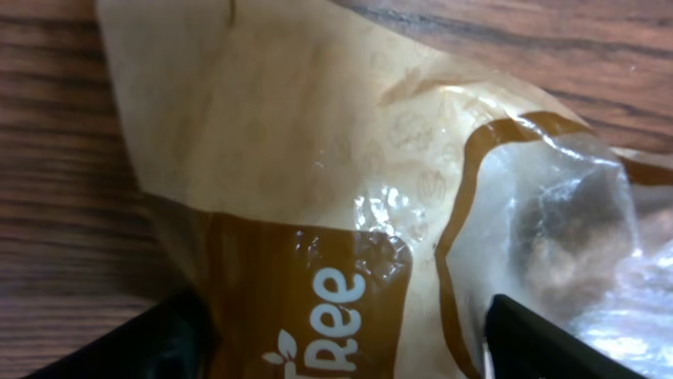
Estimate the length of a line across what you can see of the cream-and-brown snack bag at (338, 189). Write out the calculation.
True size ≈ 12.6 cm
Edges: (142, 189), (629, 189)
Size in the image = 629 - 142 = 487 px
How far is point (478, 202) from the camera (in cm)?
8.3
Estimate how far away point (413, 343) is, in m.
0.076
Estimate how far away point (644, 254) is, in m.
0.101
